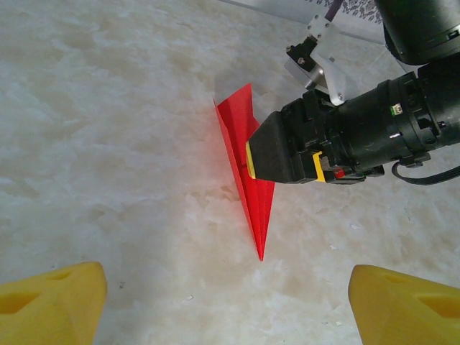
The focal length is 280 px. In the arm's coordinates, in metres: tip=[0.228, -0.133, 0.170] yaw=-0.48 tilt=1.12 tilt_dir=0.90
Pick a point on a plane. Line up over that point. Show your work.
Plane: at (258, 208)
Where the gripper would land: (147, 334)
Error right in the image ≈ 0.092 m
Error up in the image ≈ 0.119 m
Image right, in the arm's axes = (cos(yaw), sin(yaw)) = (cos(-0.48), sin(-0.48)) = (0.887, -0.462)
Image up, in the arm's axes = (-sin(yaw), cos(yaw)) = (0.462, 0.887)
Move = error right × image right + error up × image up = 0.092 × (0.887, -0.462) + 0.119 × (0.462, 0.887) = (0.137, 0.063) m
Goal = tip + move = (0.228, -0.133) + (0.137, 0.063) = (0.365, -0.070) m
Length of the move = √(0.137² + 0.063²) = 0.151 m
Lined up before moving (within 0.02 m)? 0.151 ≥ 0.02, so no
